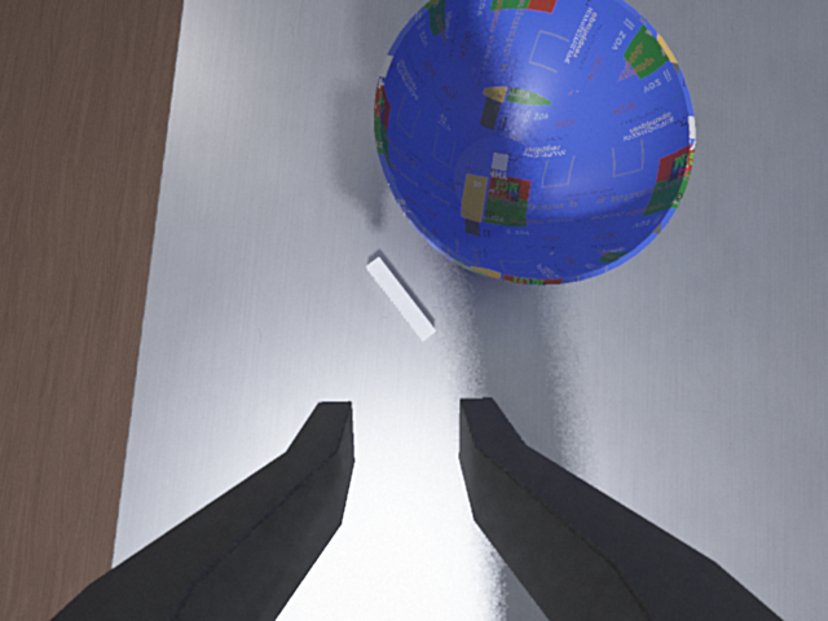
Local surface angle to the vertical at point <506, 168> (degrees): 90 deg
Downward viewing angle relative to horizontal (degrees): 85 deg
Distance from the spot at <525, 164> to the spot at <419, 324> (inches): 5.6 inches
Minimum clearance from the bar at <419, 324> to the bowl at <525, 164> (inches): 1.7 inches
